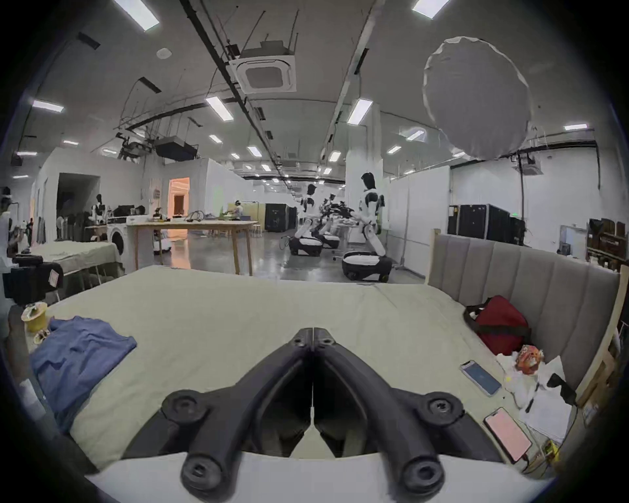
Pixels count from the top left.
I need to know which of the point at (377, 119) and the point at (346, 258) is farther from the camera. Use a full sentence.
Of the point at (377, 119) and the point at (346, 258), the one sitting further away is the point at (377, 119).

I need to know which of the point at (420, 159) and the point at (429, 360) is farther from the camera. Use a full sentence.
Of the point at (420, 159) and the point at (429, 360), the one sitting further away is the point at (420, 159).

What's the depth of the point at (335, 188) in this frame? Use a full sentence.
From the viewpoint of this photo, the point at (335, 188) is 812cm away.

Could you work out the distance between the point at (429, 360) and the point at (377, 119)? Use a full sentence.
Going straight from the point at (429, 360) to the point at (377, 119) covers 699cm.

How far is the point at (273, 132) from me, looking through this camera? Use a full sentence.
From the look of it, the point at (273, 132) is 734cm from the camera.

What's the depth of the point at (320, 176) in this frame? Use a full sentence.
The camera sees the point at (320, 176) at a depth of 813cm.

